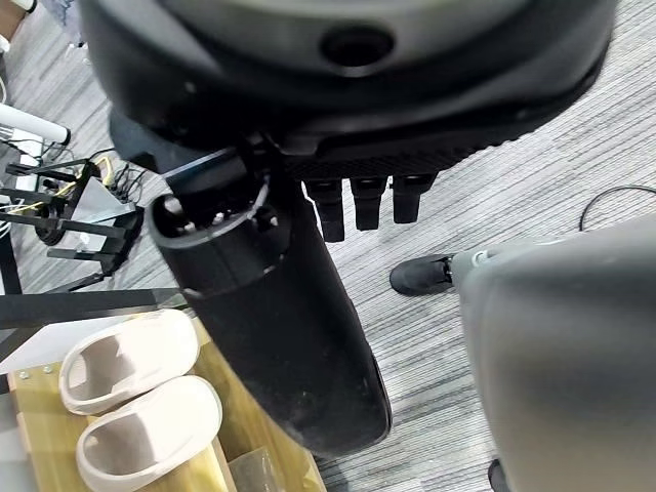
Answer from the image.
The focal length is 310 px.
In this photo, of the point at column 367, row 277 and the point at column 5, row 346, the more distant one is the point at column 367, row 277.
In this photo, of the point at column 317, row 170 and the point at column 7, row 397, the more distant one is the point at column 7, row 397.
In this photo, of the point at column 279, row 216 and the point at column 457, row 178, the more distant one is the point at column 457, row 178.
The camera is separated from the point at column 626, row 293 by 9.4 cm.
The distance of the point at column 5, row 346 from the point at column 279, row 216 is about 41.9 cm.
